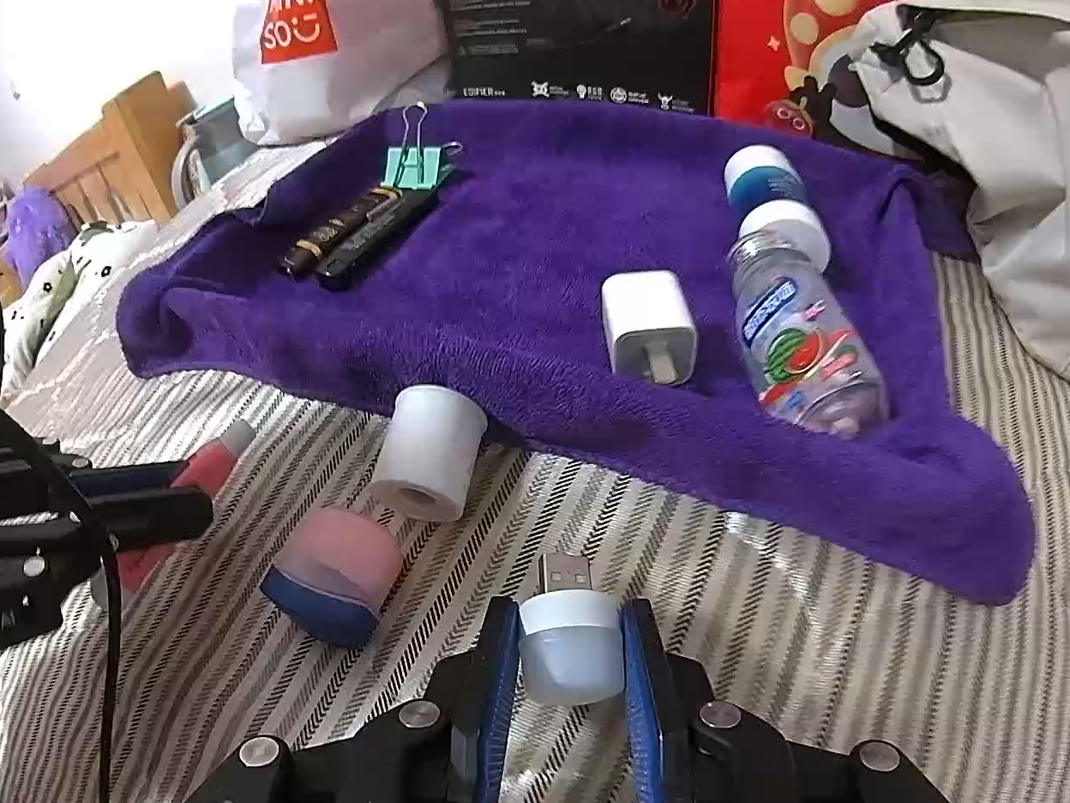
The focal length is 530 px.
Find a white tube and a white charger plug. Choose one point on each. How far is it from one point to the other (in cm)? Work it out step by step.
White tube: at (423, 470), depth ≈ 13.9 cm
White charger plug: at (646, 319), depth ≈ 15.2 cm
Offset in the image plane ≈ 7.7 cm
Depth offset = 15.2 − 13.9 = 1.3 cm
Straight-line distance = √(offset in the image plane² + depth offset²) = √(7.7² + 1.3²) = 7.8 cm
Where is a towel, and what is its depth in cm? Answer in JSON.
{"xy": [566, 195], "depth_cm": 24.4}
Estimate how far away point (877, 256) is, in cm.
19.5
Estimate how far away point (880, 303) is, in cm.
17.9
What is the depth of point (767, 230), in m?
0.172
